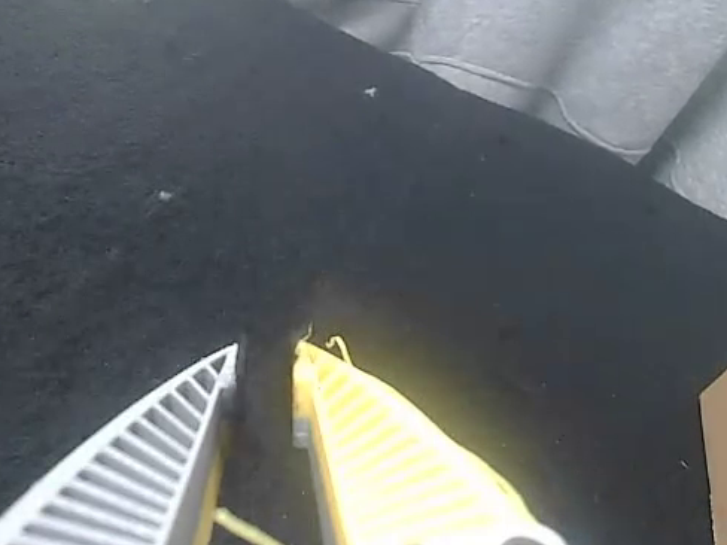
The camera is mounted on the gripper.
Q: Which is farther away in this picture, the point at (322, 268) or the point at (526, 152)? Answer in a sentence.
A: Ranking the point at (322, 268) and the point at (526, 152) by depth, the farther comes out as the point at (526, 152).
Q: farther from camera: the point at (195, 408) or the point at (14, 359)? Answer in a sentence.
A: Of the point at (195, 408) and the point at (14, 359), the more distant from the viewpoint is the point at (14, 359).
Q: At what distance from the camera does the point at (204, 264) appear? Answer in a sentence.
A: The distance between the lens and the point at (204, 264) is 0.261 m.
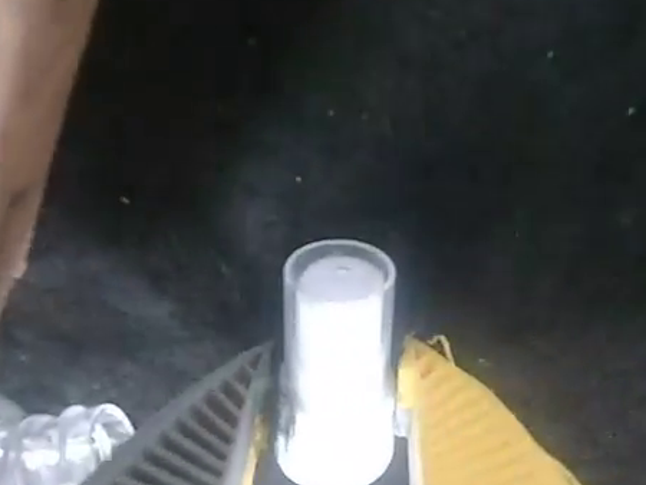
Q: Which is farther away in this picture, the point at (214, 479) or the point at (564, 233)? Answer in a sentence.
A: Ranking the point at (214, 479) and the point at (564, 233) by depth, the farther comes out as the point at (564, 233).
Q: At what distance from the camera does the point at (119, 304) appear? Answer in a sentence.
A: The distance between the lens and the point at (119, 304) is 0.126 m.
